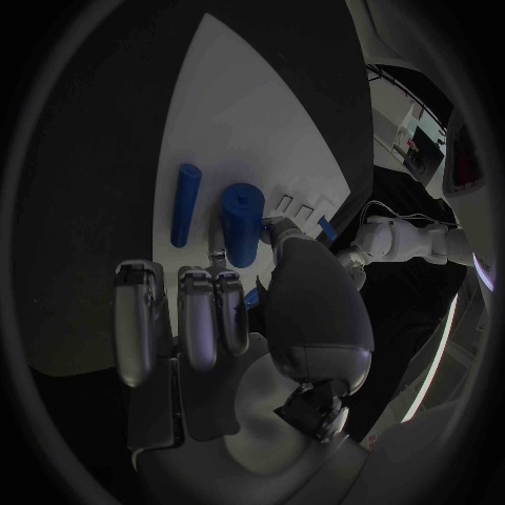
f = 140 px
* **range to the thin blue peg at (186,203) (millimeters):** 80
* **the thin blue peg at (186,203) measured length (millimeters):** 49
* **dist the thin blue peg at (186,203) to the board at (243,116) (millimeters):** 58
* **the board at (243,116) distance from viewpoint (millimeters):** 76
